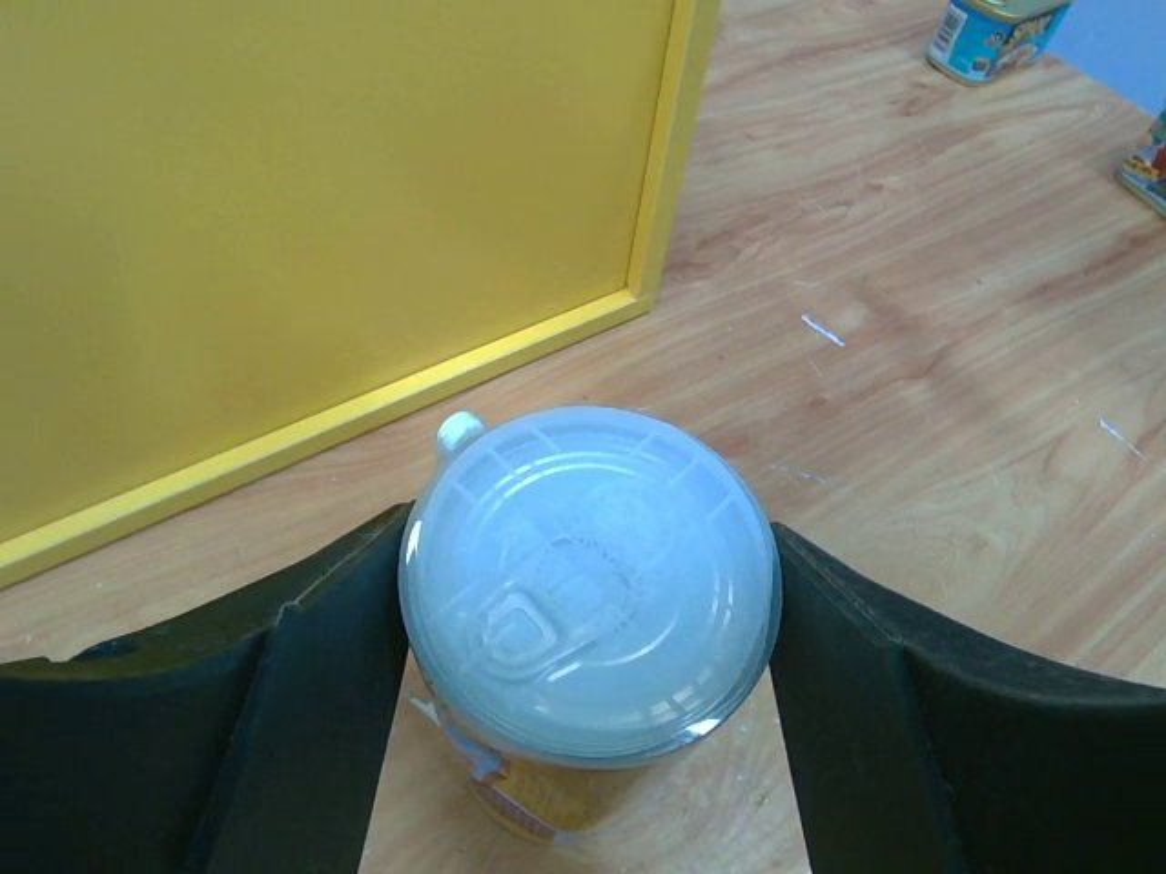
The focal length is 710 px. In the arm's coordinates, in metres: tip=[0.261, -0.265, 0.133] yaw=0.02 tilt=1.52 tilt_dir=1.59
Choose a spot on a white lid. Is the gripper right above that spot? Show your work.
White lid: pixel (593, 583)
Spot straight below the gripper: (590, 532)
Gap right in the picture ≈ 0.000 m
Gap up in the picture ≈ -0.025 m
Picture right, in the arm's axes = (cos(yaw), sin(yaw)) = (cos(0.02), sin(0.02)) = (1.000, 0.020)
Picture up, in the arm's axes = (-sin(yaw), cos(yaw)) = (-0.020, 1.000)
Move = gap right × picture right + gap up × picture up = 0.000 × (1.000, 0.020) + (-0.025) × (-0.020, 1.000) = (0.001, -0.025) m
Target = tip + move = (0.261, -0.265) + (0.001, -0.025) = (0.262, -0.290) m
Length of the move = √(0.001² + (-0.025)²) = 0.025 m
Lined up (within 0.02 m)? 0.025 ≥ 0.02, so no
